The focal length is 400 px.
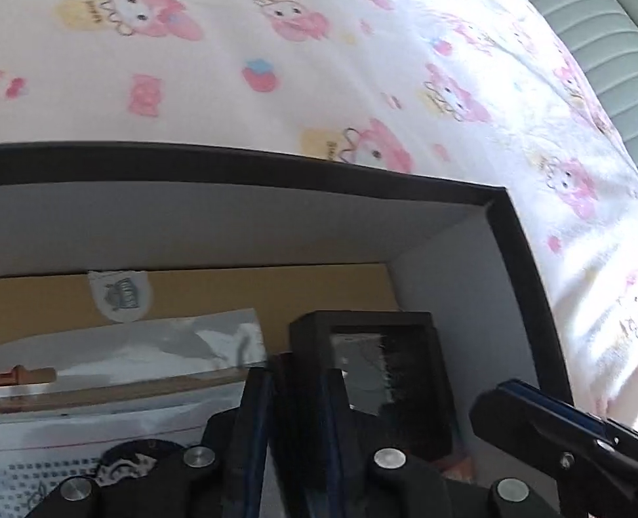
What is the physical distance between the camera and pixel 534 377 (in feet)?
0.547

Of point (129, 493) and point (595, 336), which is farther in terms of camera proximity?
point (595, 336)

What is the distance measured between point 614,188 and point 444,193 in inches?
15.33

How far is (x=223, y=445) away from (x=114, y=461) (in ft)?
0.177

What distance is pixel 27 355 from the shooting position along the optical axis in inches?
4.38

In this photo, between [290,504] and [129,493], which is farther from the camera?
[290,504]

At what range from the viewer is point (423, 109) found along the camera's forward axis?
0.366 m

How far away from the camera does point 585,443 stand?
0.093 meters

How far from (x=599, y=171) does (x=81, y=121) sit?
1.707ft

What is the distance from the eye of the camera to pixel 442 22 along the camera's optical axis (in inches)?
17.99

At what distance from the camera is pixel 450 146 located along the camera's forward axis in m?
0.358

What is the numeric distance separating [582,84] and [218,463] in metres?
0.842

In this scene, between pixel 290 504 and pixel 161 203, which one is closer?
pixel 161 203

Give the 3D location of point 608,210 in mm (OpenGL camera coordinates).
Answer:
(334, 60, -373)

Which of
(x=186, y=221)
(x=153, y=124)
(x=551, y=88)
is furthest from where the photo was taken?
(x=551, y=88)

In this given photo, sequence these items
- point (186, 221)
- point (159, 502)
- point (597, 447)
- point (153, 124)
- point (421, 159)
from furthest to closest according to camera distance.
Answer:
point (421, 159)
point (153, 124)
point (186, 221)
point (597, 447)
point (159, 502)

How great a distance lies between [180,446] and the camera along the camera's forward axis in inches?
4.64

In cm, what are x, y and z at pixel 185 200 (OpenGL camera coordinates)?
(-3.9, 1.7, -11.2)

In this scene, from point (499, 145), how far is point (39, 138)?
0.410 meters

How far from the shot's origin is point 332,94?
29.7 cm

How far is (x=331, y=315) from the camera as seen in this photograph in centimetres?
15.4

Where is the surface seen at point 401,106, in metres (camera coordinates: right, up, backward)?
(0.077, 0.140, -0.348)

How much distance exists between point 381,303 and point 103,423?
160mm
